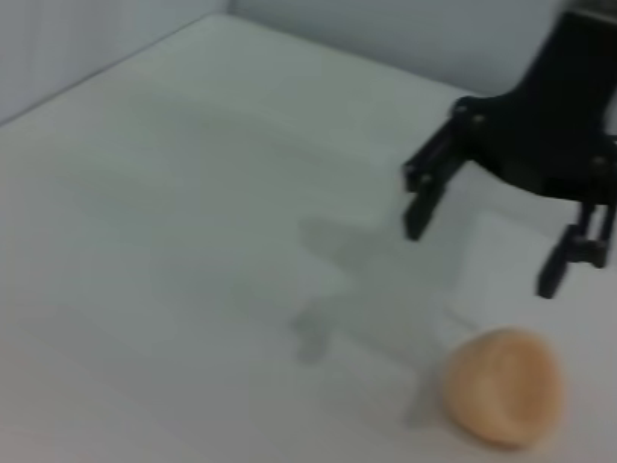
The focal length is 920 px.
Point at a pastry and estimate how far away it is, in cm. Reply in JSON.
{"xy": [502, 387], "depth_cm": 44.5}
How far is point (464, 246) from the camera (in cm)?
61.7
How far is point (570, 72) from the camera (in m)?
0.455
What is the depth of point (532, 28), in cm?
84.0
